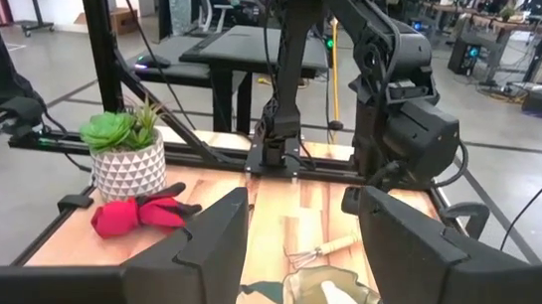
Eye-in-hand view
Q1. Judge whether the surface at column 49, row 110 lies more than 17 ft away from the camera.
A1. no

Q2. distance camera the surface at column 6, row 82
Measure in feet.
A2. 2.3 ft

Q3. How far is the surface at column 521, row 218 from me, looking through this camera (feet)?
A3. 6.7 ft

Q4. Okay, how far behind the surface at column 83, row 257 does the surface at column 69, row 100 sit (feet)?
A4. 8.4 ft

